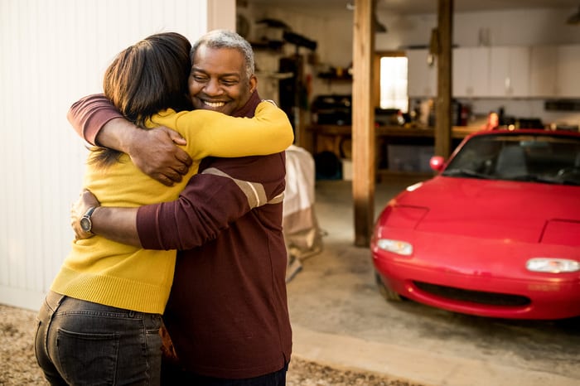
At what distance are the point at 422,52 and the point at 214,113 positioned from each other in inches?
473

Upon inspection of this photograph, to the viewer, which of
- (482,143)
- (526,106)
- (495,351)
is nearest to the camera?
(495,351)

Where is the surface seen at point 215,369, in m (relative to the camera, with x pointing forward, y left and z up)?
(1.69, 0.19, -0.44)

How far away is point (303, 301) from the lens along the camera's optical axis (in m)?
5.07

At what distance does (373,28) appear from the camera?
23.1 ft

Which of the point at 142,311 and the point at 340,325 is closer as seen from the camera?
the point at 142,311

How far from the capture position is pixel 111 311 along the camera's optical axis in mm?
1538

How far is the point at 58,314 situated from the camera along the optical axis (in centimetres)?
157

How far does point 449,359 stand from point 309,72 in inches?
421

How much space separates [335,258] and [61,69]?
3350 millimetres

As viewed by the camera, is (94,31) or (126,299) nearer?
(126,299)

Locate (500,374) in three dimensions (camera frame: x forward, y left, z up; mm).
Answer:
(3549, -1111, -958)

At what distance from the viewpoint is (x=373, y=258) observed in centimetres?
467

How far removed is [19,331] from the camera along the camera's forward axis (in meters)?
4.05

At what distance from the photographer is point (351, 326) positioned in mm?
4516

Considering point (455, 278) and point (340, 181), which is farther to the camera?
point (340, 181)

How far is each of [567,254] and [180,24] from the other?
258 cm

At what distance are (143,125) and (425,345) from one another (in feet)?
9.87

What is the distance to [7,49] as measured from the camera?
4.32m

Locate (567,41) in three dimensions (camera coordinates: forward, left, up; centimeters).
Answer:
(1252, -517, 283)

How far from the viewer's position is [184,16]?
3506 millimetres

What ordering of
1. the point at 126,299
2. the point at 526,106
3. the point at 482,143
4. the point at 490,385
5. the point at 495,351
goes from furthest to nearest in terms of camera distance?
the point at 526,106 > the point at 482,143 > the point at 495,351 > the point at 490,385 > the point at 126,299

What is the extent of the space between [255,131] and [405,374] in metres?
2.32
